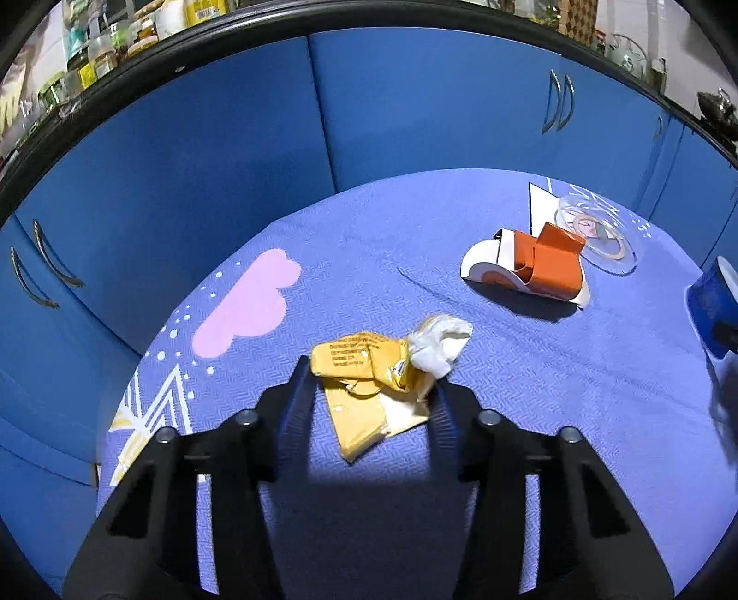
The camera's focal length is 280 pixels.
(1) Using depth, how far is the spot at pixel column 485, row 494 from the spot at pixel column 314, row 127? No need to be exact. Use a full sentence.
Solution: Measured in 3D, the distance from the spot at pixel column 485, row 494 to the spot at pixel column 314, row 127 is 29 centimeters.
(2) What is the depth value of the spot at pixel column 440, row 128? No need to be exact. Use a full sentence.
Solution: In camera coordinates, the spot at pixel column 440, row 128 has a depth of 28 centimeters.
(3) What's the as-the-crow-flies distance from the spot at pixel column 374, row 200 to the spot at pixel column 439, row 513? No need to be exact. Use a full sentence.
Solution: The spot at pixel column 439, row 513 lies at a distance from the spot at pixel column 374, row 200 of about 21 centimeters.
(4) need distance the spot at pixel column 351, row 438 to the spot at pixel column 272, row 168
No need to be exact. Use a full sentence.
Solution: The real-world distance between the spot at pixel column 351, row 438 and the spot at pixel column 272, row 168 is approximately 25 centimeters.
